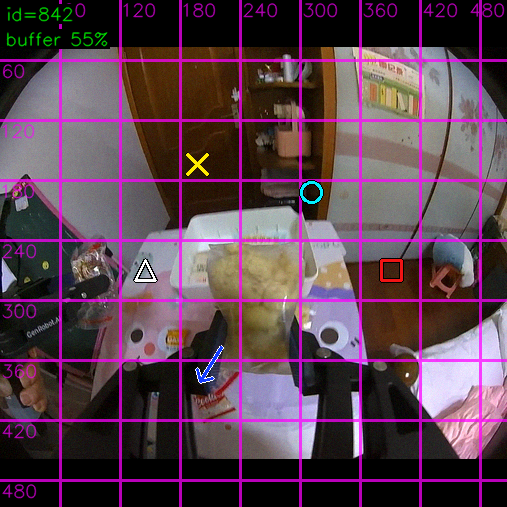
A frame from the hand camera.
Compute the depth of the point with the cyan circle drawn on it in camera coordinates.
40 inches

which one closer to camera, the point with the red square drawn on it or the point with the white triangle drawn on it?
the point with the white triangle drawn on it

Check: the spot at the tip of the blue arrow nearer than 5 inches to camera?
yes

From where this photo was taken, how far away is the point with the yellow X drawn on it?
54 inches

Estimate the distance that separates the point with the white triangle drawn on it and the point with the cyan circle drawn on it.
37 inches

